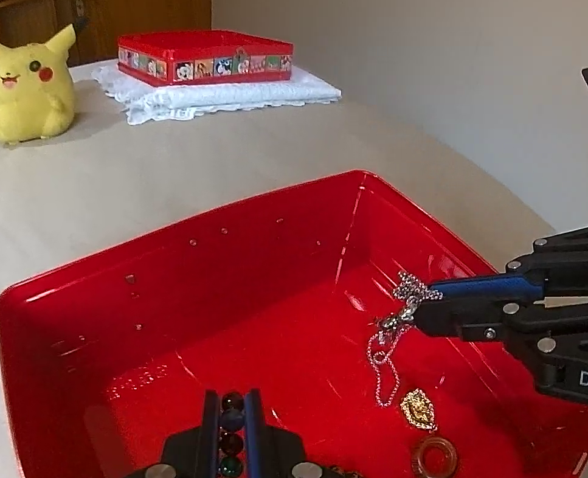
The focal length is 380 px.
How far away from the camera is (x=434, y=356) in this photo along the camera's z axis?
231mm

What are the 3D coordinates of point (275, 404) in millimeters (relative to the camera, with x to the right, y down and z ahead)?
(-9, 90, 190)

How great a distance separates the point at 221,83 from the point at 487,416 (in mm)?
559

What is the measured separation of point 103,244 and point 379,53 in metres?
1.293

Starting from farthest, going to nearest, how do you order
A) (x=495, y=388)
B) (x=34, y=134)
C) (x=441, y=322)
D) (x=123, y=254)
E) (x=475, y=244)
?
(x=34, y=134) > (x=475, y=244) > (x=495, y=388) > (x=123, y=254) > (x=441, y=322)

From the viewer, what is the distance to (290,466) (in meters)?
0.074

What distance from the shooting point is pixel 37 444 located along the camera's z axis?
103 mm

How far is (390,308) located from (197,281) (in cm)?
13.6

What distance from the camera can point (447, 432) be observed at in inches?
7.44

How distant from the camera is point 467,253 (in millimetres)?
214

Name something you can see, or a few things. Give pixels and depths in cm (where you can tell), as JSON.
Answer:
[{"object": "gold pendant", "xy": [418, 408], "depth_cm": 19.7}, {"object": "silver ball chain", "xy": [390, 341]}, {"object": "small brown ring", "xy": [435, 457]}, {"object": "large glossy red tray", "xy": [183, 280], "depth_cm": 21.7}]

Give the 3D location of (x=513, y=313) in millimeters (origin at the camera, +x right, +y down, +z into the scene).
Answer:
(86, 24, 124)

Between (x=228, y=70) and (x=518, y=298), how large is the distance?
0.541 meters

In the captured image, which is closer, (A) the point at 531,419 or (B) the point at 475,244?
(A) the point at 531,419

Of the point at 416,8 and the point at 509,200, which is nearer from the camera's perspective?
the point at 509,200

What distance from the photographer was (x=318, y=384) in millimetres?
204

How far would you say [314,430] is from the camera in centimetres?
18.1

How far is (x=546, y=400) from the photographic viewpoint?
17.8cm
